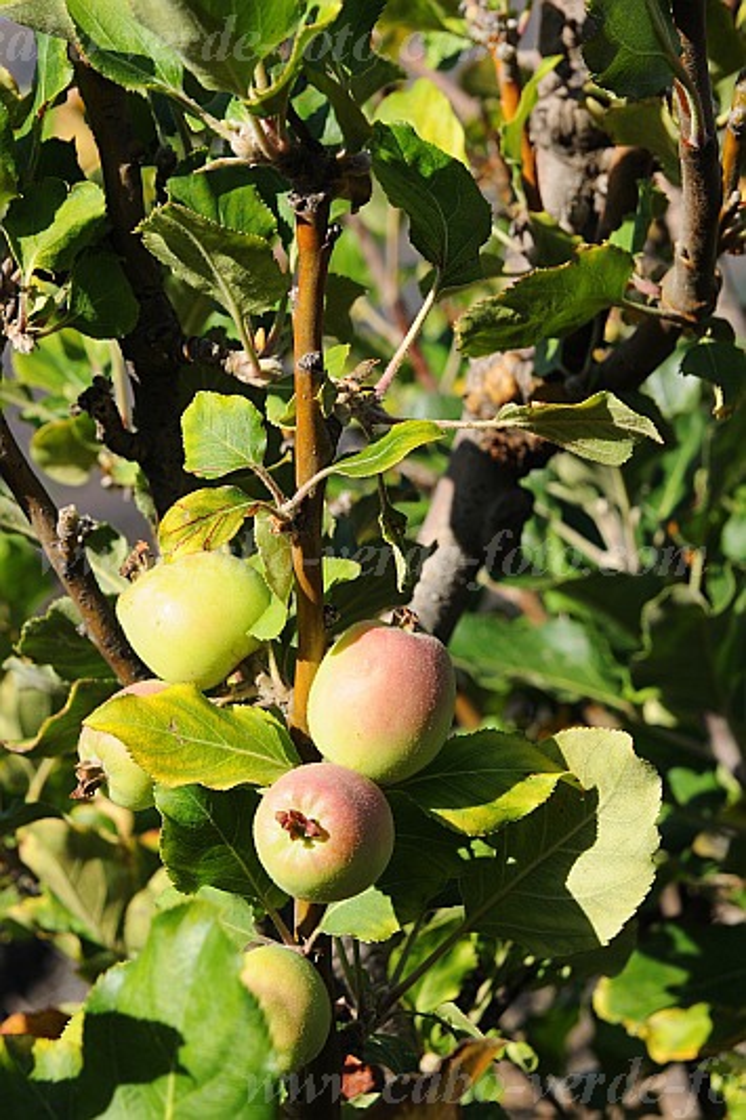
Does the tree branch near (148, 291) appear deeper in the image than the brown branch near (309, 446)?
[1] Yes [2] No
1
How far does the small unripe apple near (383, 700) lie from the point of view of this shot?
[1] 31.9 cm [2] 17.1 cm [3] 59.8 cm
3
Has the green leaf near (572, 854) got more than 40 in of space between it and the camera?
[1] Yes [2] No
2
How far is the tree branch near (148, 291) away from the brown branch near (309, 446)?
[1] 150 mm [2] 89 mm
1
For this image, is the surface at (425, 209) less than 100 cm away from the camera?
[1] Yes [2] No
1
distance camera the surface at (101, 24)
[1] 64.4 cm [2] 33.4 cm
1
